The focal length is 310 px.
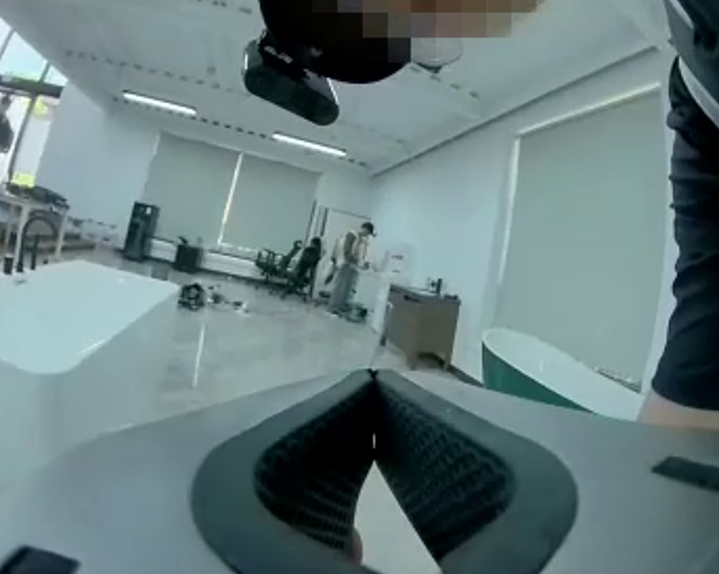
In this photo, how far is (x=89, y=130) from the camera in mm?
4370

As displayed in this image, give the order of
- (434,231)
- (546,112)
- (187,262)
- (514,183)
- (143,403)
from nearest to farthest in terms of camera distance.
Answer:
(143,403), (546,112), (514,183), (434,231), (187,262)

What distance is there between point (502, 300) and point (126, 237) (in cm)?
607.1

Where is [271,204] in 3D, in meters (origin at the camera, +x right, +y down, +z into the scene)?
(-1.579, -1.435, 5.386)

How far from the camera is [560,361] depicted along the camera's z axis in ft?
6.36

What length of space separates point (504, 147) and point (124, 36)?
15.116ft

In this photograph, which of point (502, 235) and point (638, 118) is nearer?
point (638, 118)

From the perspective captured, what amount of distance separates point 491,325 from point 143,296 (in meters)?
2.89

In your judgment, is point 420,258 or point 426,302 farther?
point 420,258

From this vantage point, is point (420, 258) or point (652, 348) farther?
point (420, 258)

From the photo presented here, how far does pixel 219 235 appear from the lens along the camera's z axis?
5413 millimetres

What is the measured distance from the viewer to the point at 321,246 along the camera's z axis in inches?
210.09

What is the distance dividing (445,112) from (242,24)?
2514 millimetres

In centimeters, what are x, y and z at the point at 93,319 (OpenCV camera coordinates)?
(-104.0, 17.3, 106.7)

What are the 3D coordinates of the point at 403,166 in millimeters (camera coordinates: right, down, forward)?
(736, -1994, 4965)

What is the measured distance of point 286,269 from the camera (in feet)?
18.55

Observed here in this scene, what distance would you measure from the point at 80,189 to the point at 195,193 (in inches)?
92.44

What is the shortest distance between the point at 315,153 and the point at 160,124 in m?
2.95

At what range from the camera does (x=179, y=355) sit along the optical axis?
2330 millimetres

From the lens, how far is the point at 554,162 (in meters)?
2.41

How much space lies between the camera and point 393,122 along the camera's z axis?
13.199 ft

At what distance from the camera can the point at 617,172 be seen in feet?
6.12

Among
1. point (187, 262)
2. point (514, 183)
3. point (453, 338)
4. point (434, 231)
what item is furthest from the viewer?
point (187, 262)
